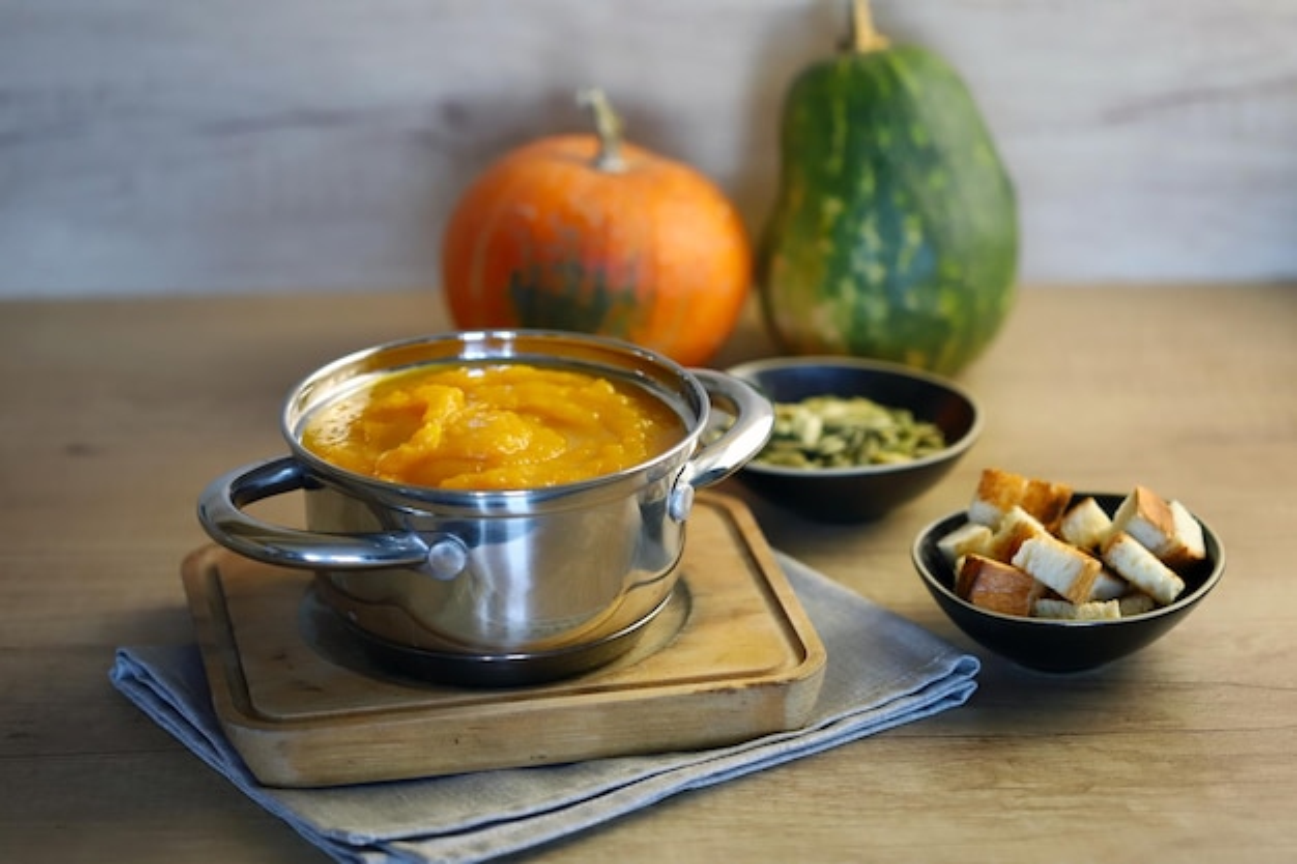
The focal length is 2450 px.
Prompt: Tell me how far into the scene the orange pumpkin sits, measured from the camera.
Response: Roughly 125.8 centimetres.

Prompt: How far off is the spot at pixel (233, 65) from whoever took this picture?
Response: Roughly 142.6 centimetres.

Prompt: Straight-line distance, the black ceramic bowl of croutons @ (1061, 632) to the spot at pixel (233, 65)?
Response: Roughly 68.1 centimetres.

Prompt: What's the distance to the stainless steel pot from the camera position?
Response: Roughly 91.4 centimetres.

